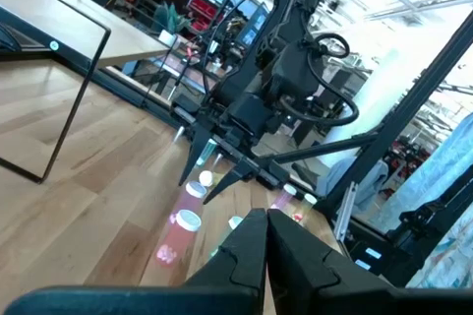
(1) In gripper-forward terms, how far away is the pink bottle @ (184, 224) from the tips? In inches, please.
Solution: 7.4 in.
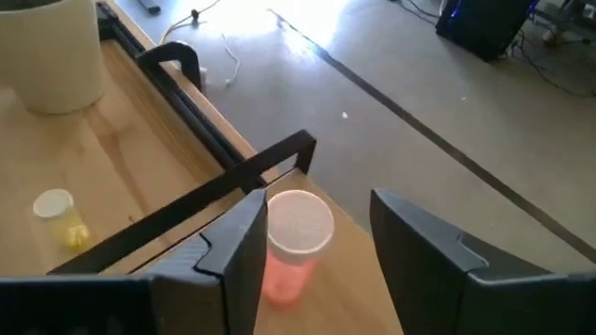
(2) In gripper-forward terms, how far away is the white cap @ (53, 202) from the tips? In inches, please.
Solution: 5.6 in.
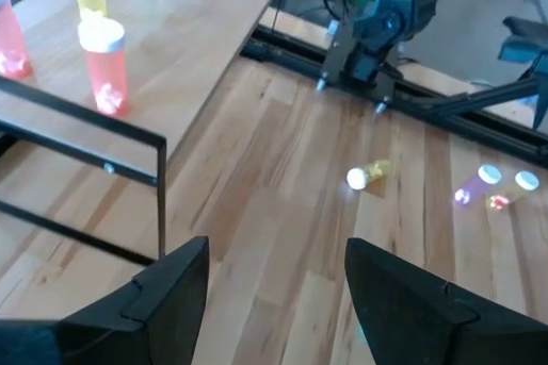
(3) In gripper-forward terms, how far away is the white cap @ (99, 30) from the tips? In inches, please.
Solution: 5.2 in.
